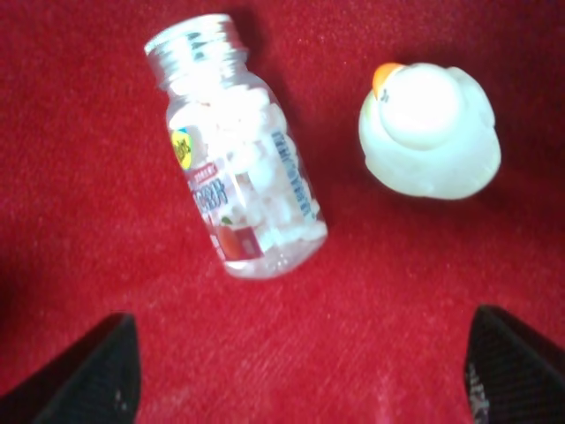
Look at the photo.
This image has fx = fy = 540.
Q1. Camera distance of the white duck? Answer in a sentence.
A1. That's 166 mm.

Q2. Do you know how wide the white duck is? Tell me briefly.
A2. Somewhere near 45 mm.

